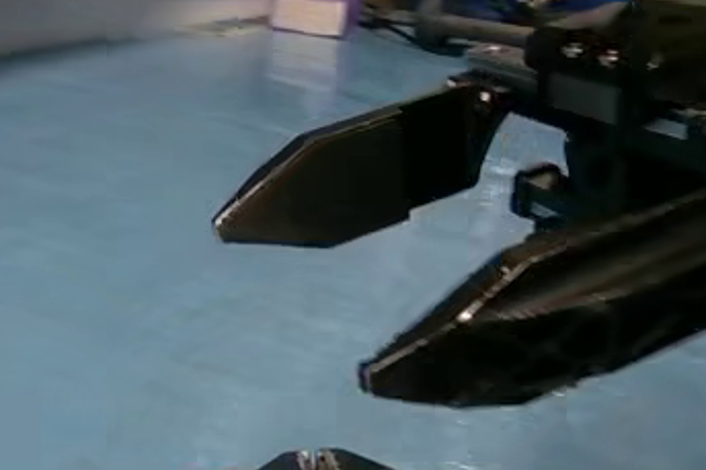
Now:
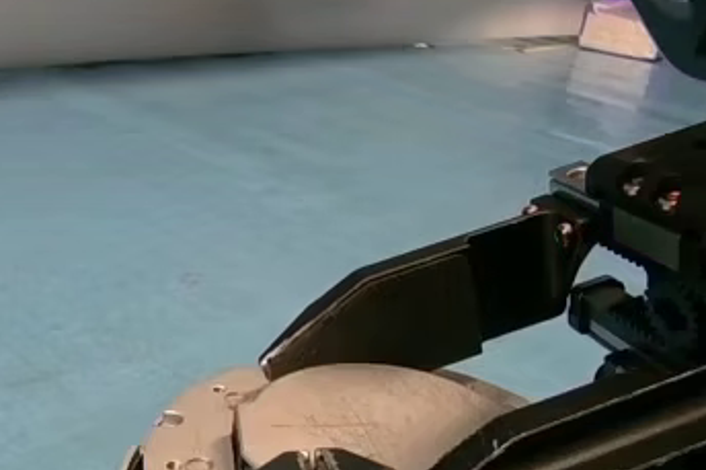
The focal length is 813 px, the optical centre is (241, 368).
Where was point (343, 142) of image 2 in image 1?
[69, 167]
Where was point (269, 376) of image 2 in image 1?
out of view
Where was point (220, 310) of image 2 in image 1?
out of view
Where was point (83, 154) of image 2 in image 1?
out of view
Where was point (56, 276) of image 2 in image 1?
out of view
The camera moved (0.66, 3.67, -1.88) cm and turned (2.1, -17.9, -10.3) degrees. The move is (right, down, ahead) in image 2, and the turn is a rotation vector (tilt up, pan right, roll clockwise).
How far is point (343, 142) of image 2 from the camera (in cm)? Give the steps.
In image 1: (69, 167)
Lens distortion: small
With the camera's turn undone = (69, 167) rotated by (-2.1, 17.9, 10.3) degrees = (360, 196)
Parallax in y = 196 - 142 = 54 px
Pixels from centre = 196 - 368 = -172 px
Depth = (focal length · move down - pixels from centre · move ahead) / parallax = (813 · 3.67 - (-172) · (-1.88)) / 54 = (2983.71 - 323.36) / 54 = 2660.35 / 54 = 49.3 cm
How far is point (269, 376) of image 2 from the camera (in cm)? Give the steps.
In image 1: out of view, so can't triangulate
Estimated depth ≈ 16.6 cm
